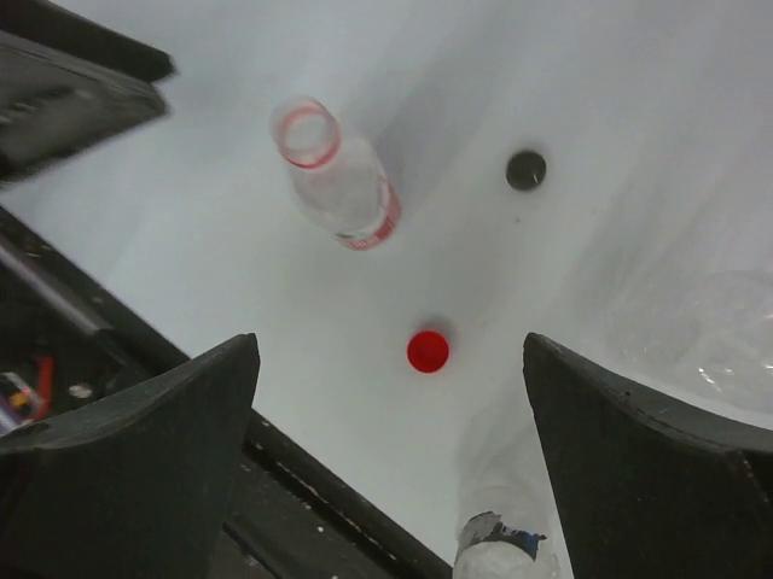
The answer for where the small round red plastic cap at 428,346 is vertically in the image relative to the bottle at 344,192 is down.
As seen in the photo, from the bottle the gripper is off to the right.
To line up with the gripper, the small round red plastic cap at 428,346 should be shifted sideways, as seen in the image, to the left.
